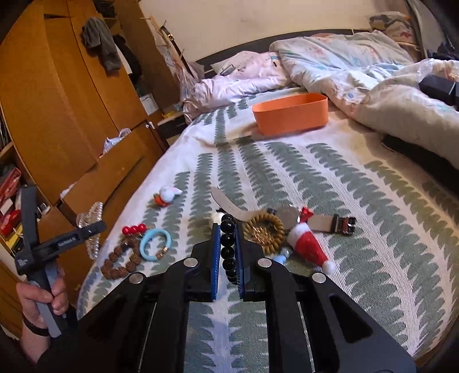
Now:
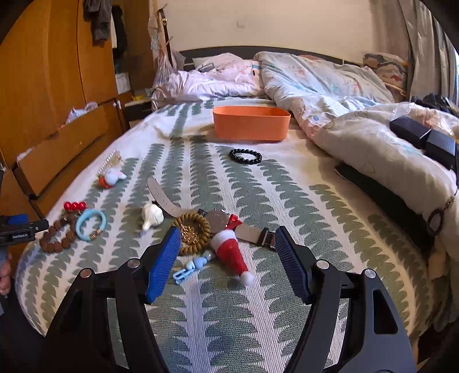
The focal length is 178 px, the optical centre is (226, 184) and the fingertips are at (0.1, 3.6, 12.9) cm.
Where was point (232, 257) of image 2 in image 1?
[311, 249]
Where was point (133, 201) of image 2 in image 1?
[195, 213]
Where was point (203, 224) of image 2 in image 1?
[275, 223]
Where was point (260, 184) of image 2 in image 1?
[320, 173]
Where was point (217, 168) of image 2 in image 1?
[273, 165]
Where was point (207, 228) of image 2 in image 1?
[280, 226]
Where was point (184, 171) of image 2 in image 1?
[240, 175]
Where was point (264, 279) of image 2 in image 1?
[343, 266]
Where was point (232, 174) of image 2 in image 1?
[290, 167]
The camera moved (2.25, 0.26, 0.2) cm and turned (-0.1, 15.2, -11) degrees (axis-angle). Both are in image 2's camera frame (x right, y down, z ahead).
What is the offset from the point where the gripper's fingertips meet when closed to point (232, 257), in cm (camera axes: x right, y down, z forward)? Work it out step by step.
In image 1: (311, 249)
Lens distortion: too large to triangulate
Estimated depth ≈ 17.2 cm
Right of the camera ≈ 0.6 cm
Down from the camera ≈ 7.5 cm
From the fingertips = (right, down, depth) − fingertips = (0.6, 7.5, 17.2) − (0.1, 3.6, 12.9) = (0.5, 3.9, 4.3) cm
If I closed now, would that point be between the fingertips? no
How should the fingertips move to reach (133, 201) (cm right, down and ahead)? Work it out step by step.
In image 1: (195, 213)
Lens distortion: too large to triangulate
Estimated depth ≈ 29.1 cm
Right of the camera ≈ -17.0 cm
Down from the camera ≈ 3.1 cm
From the fingertips = (right, down, depth) − fingertips = (-17.0, 3.1, 29.1) − (0.1, 3.6, 12.9) = (-17.1, -0.5, 16.2) cm
If I closed now, would that point be between the fingertips? no
